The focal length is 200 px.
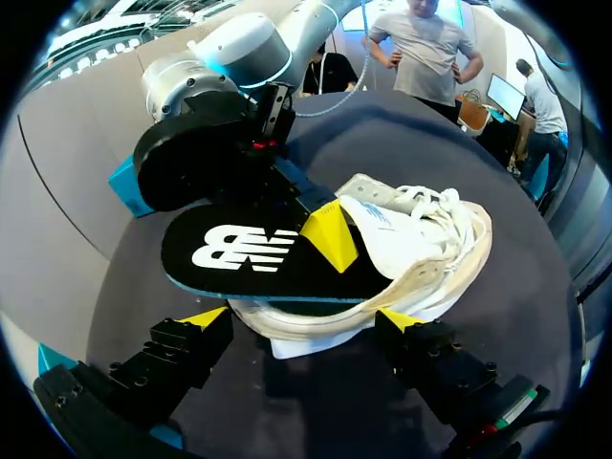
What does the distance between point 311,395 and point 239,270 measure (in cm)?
14.5

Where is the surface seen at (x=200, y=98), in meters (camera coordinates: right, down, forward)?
(-0.083, -0.109, 0.120)

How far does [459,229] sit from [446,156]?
1.025 feet

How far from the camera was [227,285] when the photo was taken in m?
0.089

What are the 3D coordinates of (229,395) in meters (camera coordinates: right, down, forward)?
(-0.077, 0.167, 0.150)

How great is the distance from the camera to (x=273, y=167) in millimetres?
121

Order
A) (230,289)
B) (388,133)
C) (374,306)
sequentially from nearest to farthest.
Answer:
(230,289)
(374,306)
(388,133)

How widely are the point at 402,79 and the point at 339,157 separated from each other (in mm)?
832

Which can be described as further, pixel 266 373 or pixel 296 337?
pixel 266 373

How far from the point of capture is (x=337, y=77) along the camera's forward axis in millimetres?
1179

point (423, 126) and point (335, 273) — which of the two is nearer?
point (335, 273)

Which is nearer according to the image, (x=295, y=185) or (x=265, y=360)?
(x=295, y=185)

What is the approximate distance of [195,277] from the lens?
8.5 centimetres

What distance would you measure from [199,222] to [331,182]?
0.829 ft

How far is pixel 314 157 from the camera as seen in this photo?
38.6cm

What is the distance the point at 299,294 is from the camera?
100 millimetres

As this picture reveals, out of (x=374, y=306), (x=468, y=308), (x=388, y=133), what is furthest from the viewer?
(x=388, y=133)

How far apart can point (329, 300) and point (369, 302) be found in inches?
0.99

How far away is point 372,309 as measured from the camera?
0.378 ft

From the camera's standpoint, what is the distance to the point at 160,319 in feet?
0.710

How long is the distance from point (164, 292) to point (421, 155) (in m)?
0.522

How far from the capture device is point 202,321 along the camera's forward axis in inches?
3.18

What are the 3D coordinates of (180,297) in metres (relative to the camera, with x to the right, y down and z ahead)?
(-0.174, 0.089, 0.236)
